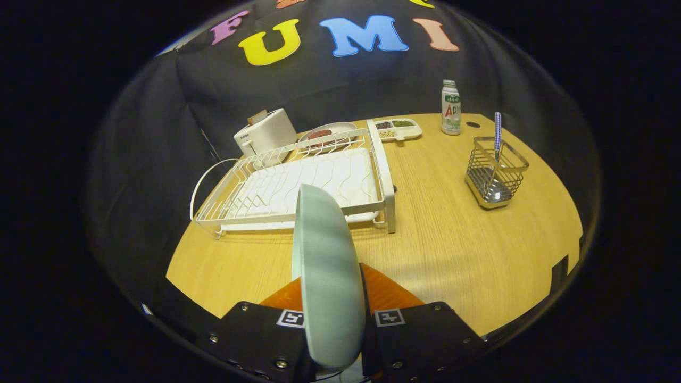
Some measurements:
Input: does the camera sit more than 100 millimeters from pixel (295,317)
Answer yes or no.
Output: No
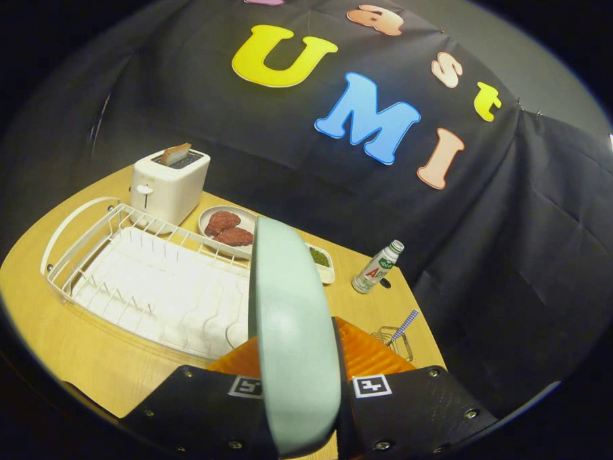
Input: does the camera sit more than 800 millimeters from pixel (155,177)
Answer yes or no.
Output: No
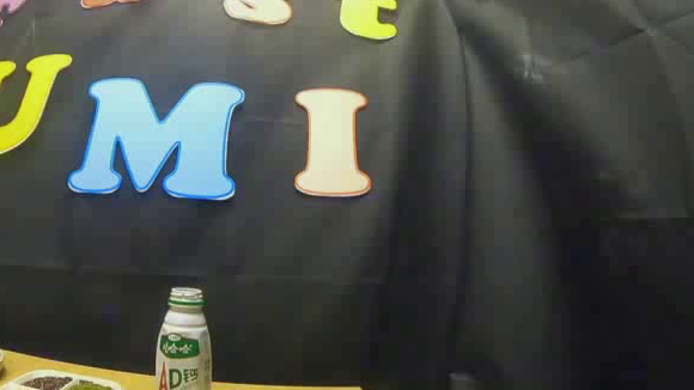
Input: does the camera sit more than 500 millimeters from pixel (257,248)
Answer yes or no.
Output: Yes
